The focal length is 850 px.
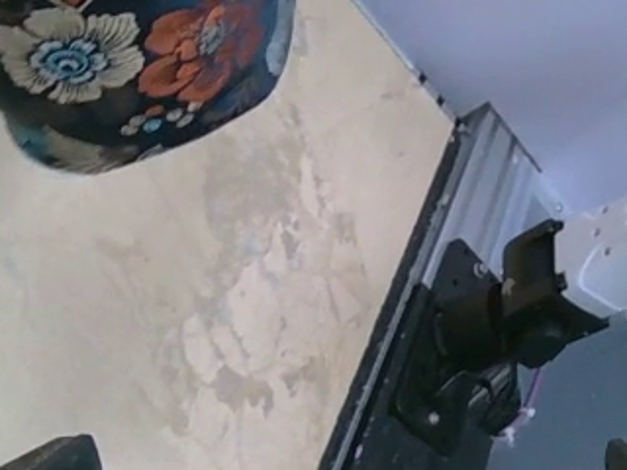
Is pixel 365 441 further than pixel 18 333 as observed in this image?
Yes

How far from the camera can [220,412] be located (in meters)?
0.529

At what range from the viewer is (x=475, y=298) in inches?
25.77

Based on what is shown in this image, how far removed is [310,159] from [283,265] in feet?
0.342

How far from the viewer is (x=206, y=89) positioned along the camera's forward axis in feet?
0.569

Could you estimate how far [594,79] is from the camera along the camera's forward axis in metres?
0.821

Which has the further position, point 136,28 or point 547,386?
point 547,386

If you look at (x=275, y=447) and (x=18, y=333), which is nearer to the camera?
(x=18, y=333)

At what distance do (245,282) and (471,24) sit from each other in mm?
400

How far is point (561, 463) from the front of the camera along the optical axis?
751 millimetres

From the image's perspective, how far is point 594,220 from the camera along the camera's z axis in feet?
1.857

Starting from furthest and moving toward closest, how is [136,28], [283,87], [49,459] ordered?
[283,87] → [136,28] → [49,459]

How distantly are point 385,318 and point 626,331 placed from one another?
1.323 feet

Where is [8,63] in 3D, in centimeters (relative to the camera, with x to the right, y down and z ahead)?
(-5.6, -3.1, 16.4)

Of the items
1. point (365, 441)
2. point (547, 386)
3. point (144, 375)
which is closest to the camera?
point (144, 375)

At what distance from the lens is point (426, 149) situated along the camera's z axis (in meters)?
0.795

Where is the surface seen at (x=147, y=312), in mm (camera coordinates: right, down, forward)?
(-99, 48, 521)

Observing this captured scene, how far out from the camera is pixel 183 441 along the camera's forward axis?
1.651 feet

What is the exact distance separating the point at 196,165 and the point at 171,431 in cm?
18.6

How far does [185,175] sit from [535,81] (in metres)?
0.424

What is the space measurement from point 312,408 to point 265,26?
432mm

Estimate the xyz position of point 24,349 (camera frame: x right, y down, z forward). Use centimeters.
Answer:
(-15.2, 6.2, 46.0)

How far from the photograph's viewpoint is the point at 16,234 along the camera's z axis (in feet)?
1.581
